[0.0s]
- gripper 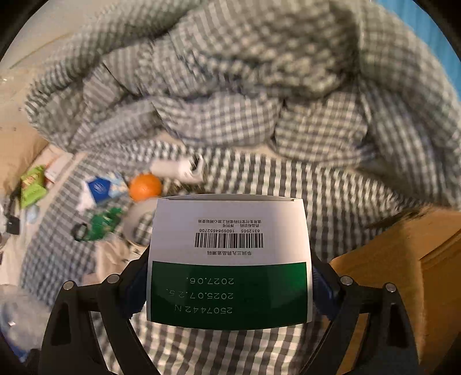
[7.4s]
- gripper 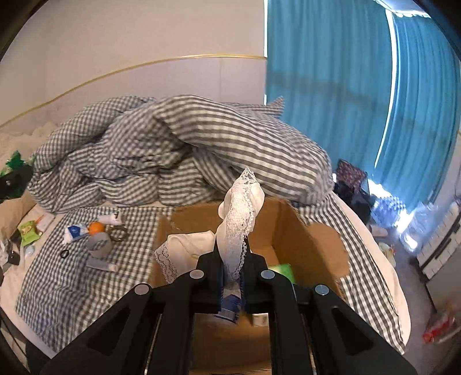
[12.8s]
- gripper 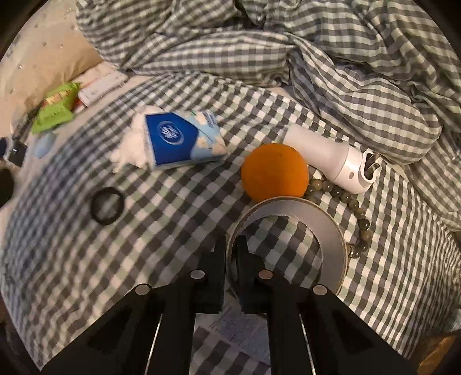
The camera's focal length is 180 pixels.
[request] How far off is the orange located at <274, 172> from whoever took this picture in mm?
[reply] 129 millimeters.
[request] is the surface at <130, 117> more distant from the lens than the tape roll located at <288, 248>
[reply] Yes.
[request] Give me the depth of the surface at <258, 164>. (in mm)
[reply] 134 millimeters.
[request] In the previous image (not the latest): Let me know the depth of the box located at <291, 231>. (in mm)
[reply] 323 millimeters.
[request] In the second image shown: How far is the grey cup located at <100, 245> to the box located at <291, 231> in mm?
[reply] 521 millimeters.
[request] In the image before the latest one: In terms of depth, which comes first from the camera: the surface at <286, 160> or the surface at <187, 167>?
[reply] The surface at <286, 160>.
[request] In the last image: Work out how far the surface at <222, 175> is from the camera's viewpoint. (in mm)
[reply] 166 millimeters.
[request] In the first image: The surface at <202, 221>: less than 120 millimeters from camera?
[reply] Yes.
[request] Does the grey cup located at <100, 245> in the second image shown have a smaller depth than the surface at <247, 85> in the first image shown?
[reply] No.
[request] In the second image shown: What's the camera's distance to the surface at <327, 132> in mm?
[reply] 1480 millimeters.
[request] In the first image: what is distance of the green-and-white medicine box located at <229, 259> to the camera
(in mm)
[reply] 83 millimeters.
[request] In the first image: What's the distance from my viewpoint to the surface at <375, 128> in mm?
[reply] 205 millimeters.
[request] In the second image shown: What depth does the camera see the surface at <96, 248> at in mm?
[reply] 403 millimeters.
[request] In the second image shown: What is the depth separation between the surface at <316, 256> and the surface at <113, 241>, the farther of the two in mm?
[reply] 204 millimeters.
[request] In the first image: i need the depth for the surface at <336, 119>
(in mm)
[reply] 251 millimeters.
